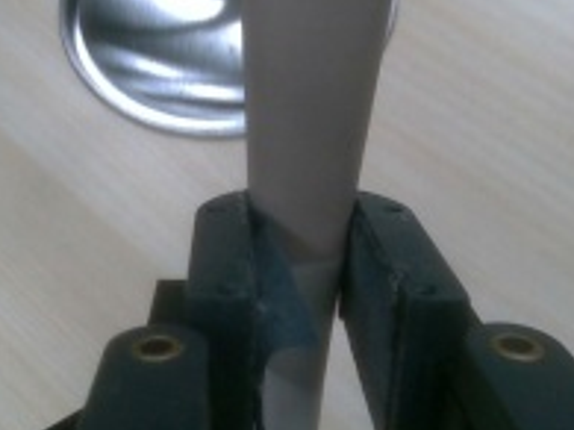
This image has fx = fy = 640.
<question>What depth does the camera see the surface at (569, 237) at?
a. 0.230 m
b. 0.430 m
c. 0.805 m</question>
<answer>a. 0.230 m</answer>
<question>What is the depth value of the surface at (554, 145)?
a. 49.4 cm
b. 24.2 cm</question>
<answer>b. 24.2 cm</answer>
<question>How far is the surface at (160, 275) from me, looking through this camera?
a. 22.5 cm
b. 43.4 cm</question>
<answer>a. 22.5 cm</answer>
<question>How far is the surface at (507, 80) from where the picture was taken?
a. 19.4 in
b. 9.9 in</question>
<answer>b. 9.9 in</answer>
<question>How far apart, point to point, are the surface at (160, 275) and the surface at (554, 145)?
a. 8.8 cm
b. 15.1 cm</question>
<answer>b. 15.1 cm</answer>
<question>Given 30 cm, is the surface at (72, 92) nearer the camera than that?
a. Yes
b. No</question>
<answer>a. Yes</answer>
